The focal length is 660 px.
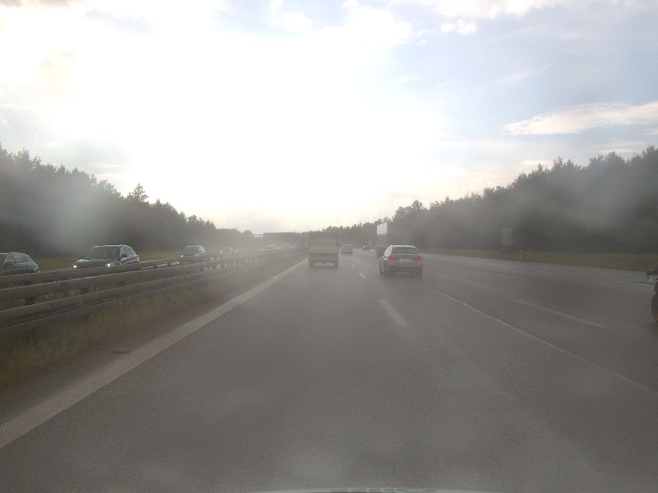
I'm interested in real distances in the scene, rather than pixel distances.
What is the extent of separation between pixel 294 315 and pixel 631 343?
6694mm

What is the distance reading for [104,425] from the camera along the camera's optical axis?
18.3ft

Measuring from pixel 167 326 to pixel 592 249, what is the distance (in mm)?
64253

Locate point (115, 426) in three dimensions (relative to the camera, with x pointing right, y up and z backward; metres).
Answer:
(-1.75, -1.40, -5.50)

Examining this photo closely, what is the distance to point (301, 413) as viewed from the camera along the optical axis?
5.93 meters

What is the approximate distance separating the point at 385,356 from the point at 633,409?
11.1 feet

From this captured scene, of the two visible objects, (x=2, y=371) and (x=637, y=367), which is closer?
(x=2, y=371)

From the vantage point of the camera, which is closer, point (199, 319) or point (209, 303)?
point (199, 319)

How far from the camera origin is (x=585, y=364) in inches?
331

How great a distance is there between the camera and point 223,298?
1822 cm

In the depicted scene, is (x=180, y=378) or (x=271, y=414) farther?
(x=180, y=378)

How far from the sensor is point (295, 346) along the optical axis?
9.89m

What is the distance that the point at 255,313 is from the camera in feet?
46.2

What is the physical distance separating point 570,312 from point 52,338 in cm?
1075

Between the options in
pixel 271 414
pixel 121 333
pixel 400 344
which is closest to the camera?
pixel 271 414

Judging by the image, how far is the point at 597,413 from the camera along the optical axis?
19.5 feet

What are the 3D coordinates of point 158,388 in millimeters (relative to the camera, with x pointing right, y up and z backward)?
(-1770, -1400, -6943)

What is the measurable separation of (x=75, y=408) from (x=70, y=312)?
3807 millimetres

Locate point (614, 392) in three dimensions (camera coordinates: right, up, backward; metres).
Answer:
(2.95, -1.44, -6.80)

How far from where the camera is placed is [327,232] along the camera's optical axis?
45089 millimetres

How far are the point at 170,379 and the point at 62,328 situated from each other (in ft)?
12.7

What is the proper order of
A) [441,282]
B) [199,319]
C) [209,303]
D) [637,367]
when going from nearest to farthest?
[637,367]
[199,319]
[209,303]
[441,282]

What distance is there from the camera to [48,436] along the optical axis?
543cm
